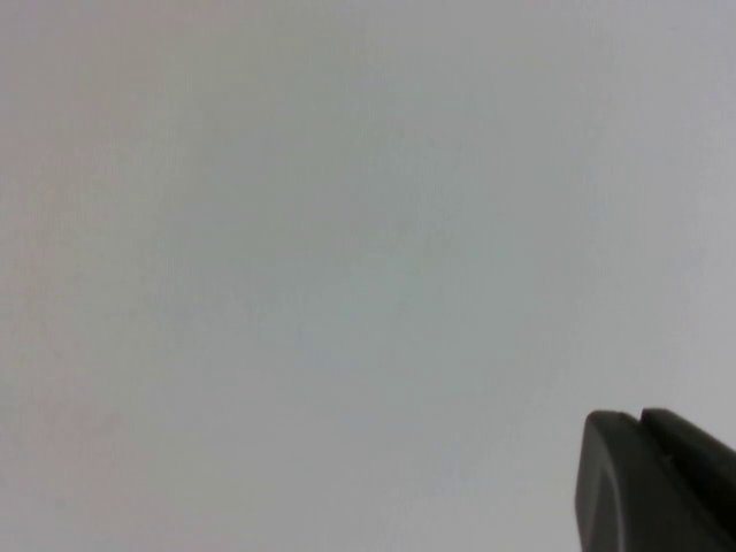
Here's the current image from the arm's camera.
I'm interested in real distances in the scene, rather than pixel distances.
pixel (658,429) distance from pixel (612,429):
7 millimetres
camera-nearest of pixel (723,419) and pixel (658,429):
pixel (658,429)
farther target (pixel (644,490), pixel (734,311)):
pixel (734,311)
viewer distance to pixel (612,429):
102 millimetres
